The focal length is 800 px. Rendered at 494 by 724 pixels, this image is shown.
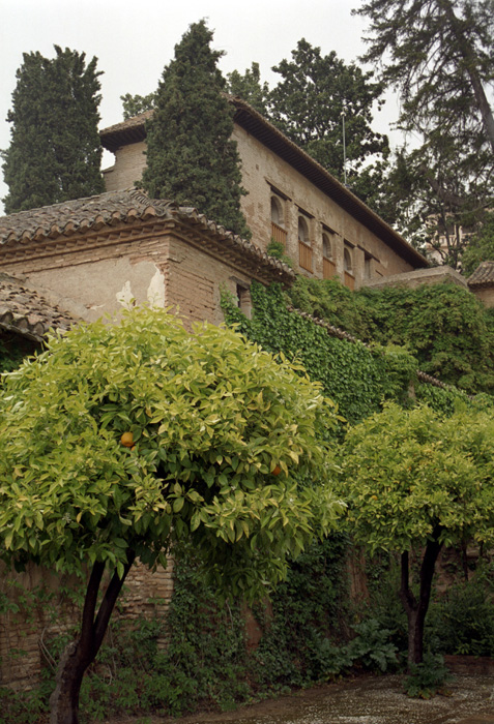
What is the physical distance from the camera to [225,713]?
9.41m

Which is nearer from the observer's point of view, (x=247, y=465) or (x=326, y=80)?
(x=247, y=465)

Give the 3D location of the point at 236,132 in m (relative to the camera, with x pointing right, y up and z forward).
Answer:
(-0.26, 5.73, 20.05)

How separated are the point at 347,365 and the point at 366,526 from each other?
4.83 metres

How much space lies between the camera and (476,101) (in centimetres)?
2431

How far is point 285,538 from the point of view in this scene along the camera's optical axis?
18.5 feet

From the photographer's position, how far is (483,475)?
10.4 metres

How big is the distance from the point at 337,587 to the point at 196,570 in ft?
11.8

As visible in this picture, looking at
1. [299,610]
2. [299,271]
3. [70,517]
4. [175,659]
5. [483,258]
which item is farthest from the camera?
[483,258]

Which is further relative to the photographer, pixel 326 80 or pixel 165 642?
pixel 326 80

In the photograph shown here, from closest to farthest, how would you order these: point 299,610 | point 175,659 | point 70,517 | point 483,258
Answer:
point 70,517 → point 175,659 → point 299,610 → point 483,258

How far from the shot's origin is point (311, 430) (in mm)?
5797

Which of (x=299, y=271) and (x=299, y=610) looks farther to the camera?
(x=299, y=271)

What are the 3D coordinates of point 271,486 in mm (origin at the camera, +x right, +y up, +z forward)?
(170, -853, 5484)

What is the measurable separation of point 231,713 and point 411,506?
10.7 ft

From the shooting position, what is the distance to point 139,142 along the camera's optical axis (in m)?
22.2

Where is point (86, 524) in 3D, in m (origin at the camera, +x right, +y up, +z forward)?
(-1.07, -1.08, 5.33)

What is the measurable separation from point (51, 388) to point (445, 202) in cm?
2701

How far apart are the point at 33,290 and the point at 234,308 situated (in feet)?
9.62

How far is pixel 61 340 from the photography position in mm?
5918

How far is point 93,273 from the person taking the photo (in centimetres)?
1137

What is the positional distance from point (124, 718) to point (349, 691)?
342cm

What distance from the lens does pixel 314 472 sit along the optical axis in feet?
20.1
